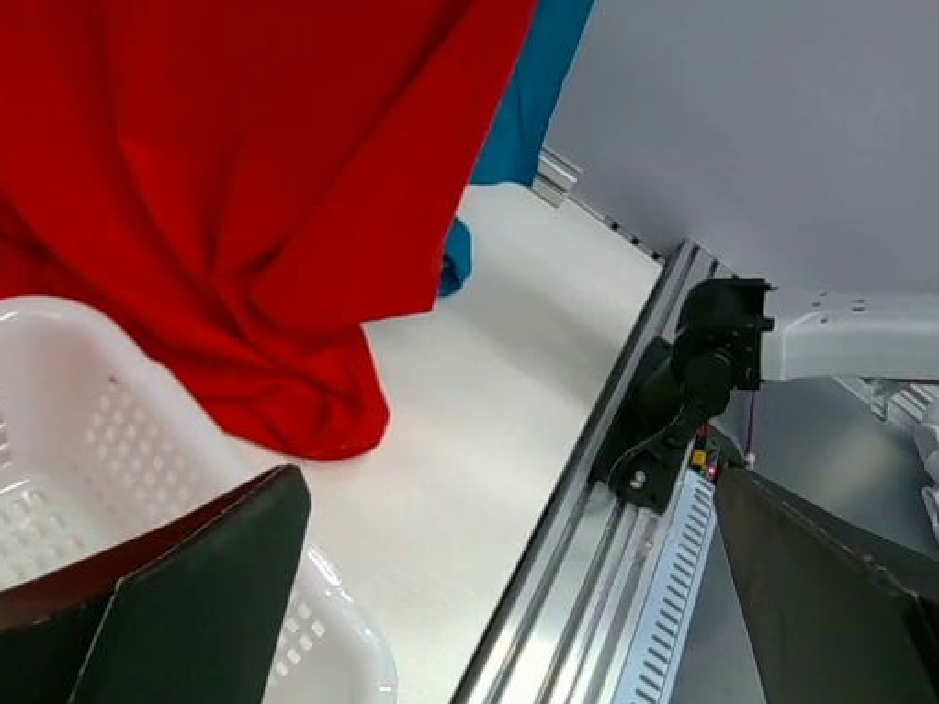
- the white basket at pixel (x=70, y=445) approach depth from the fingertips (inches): 5.3
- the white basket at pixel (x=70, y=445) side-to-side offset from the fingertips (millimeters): left 235
